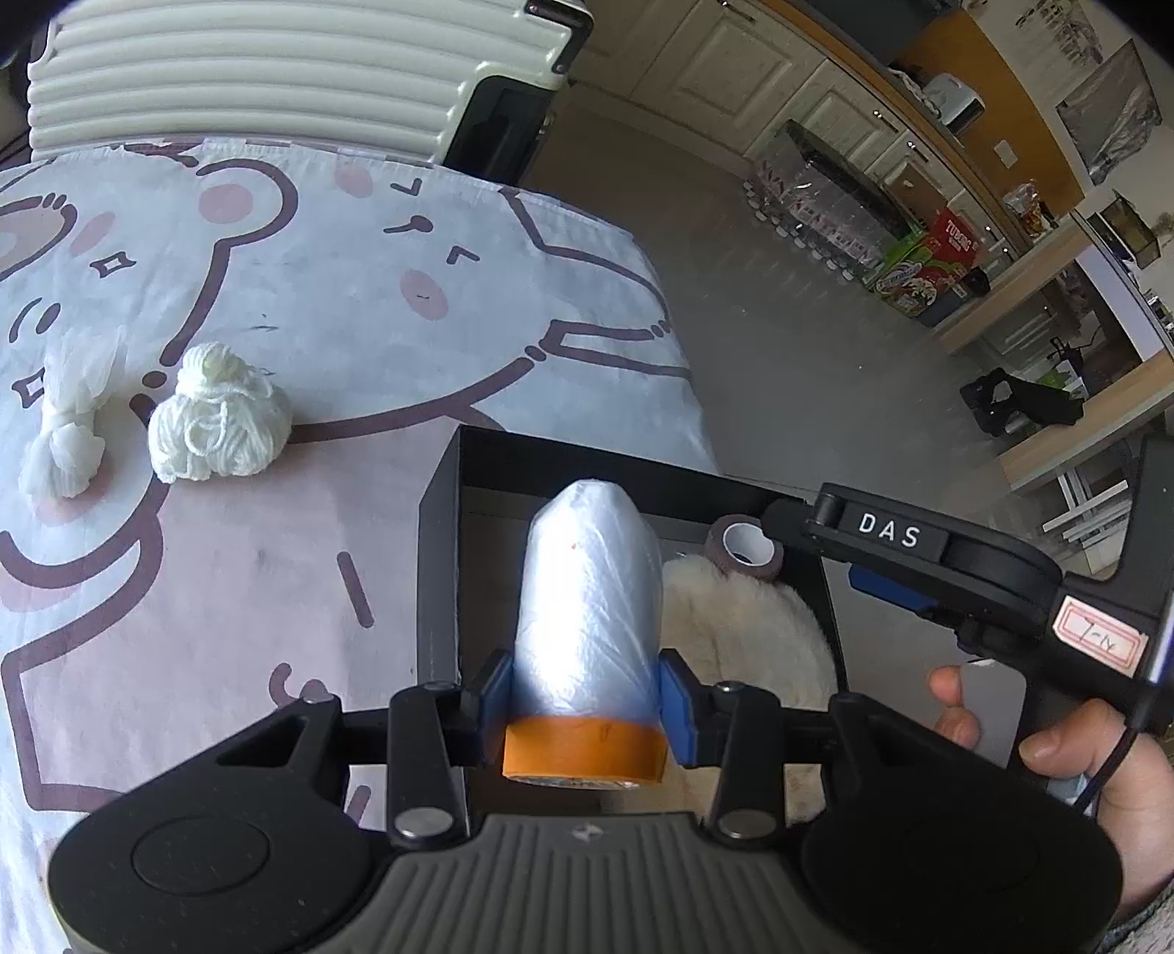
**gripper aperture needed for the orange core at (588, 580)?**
It measures about 3.8 cm.

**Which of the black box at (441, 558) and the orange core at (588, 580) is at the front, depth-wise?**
Pretty sure it's the orange core.

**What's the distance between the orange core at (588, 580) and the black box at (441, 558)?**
I get 7.6 cm.

